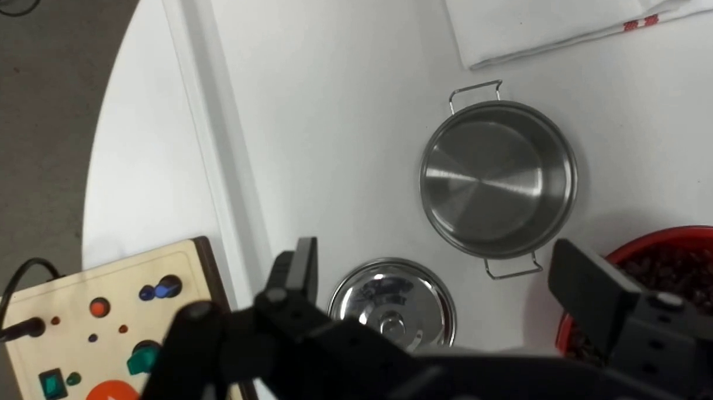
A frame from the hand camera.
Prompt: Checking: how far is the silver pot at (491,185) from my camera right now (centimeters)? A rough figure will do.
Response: 31 cm.

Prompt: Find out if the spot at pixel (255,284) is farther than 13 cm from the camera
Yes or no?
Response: yes

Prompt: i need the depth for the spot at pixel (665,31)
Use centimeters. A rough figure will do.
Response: Estimated at 31 cm.

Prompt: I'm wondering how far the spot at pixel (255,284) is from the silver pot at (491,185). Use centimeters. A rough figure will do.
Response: ~18 cm

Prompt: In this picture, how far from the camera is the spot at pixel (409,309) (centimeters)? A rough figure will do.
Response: Roughly 31 cm.

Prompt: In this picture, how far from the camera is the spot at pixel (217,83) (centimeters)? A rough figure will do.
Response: Looks like 31 cm.

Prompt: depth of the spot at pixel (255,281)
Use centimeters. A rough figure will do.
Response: 30 cm.

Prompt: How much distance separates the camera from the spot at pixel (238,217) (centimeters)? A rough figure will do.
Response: It's about 30 cm away.

